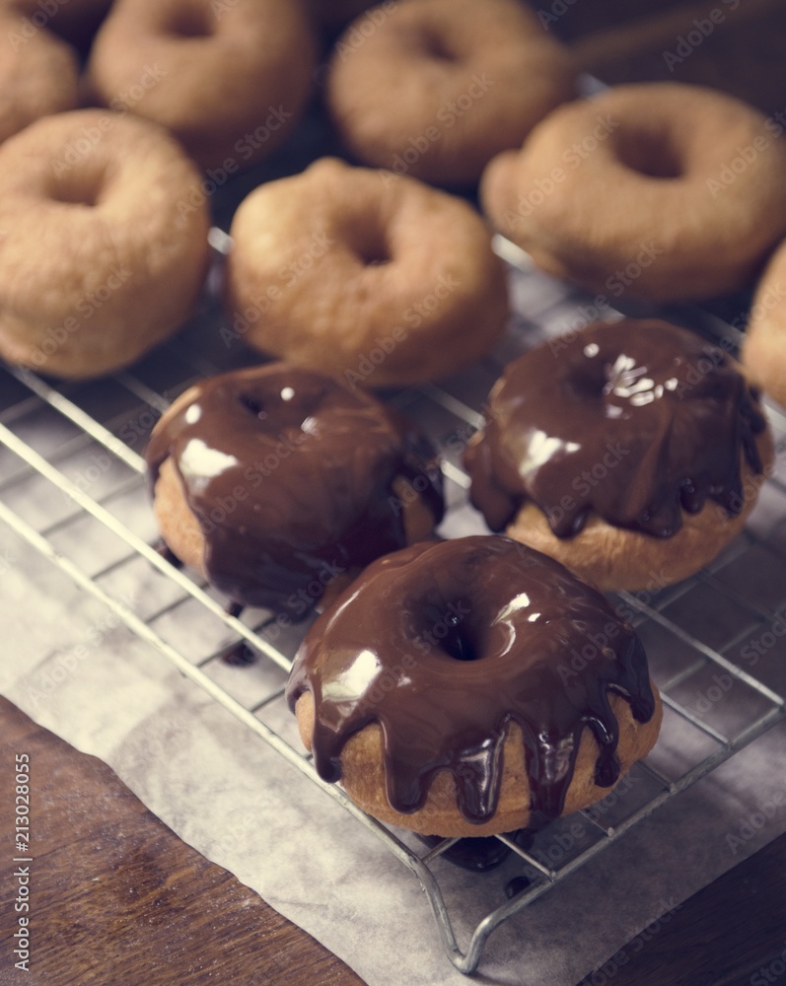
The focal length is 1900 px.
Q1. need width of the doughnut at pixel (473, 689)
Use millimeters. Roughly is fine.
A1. approx. 83 mm

